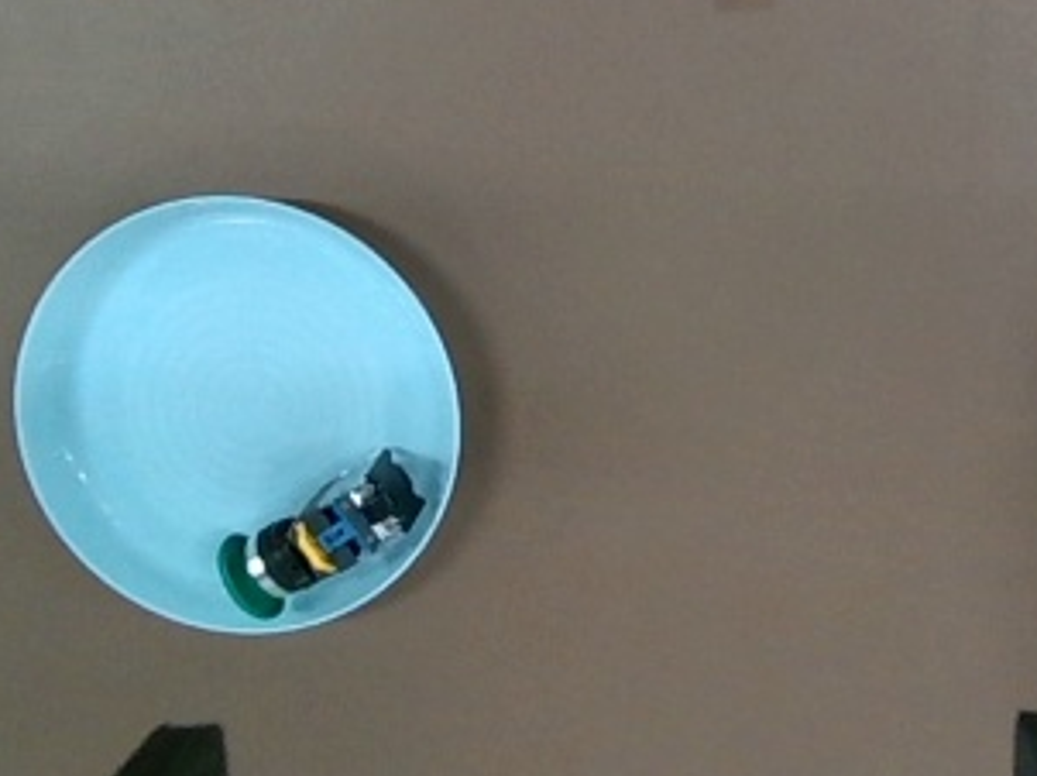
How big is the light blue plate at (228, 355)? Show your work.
Actual size ≈ 18.4 cm
Edges: (78, 254), (398, 575)
Apparent size = √((398 - 78)² + (575 - 254)²) = 453 px
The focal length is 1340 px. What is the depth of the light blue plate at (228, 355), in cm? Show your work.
Depth = focal length × actual size / apparent size = 1340 × 18.4 / 453 = 54.4 cm
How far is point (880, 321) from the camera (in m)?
0.544
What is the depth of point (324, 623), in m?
0.575
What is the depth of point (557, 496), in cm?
56.2
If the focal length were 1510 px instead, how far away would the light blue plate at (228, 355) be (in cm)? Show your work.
Depth = focal length × actual size / apparent size = 1510 × 18.4 / 453 = 61.3 cm
